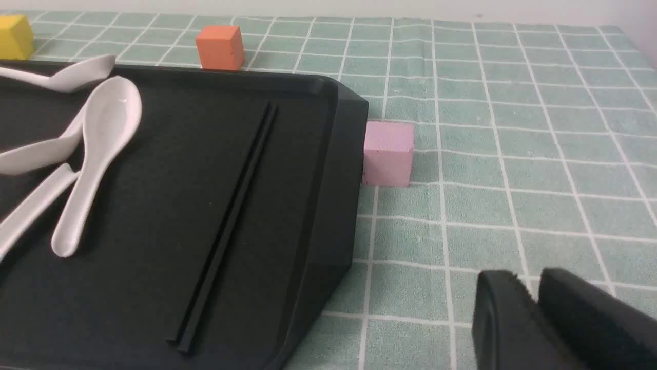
How much jaw opening does the pale pink cube require in centimeters? Answer in a sentence.
=> Side to side, the width of the pale pink cube is about 3.3 cm.
Where along the depth axis is the pale pink cube, counting from the camera in centimeters? Answer in a sentence.
=> The z-distance from the camera to the pale pink cube is 31.2 cm.
The black tray is how far from the camera in centimeters? Answer in a sentence.
=> The picture puts the black tray at a depth of 31.9 cm.
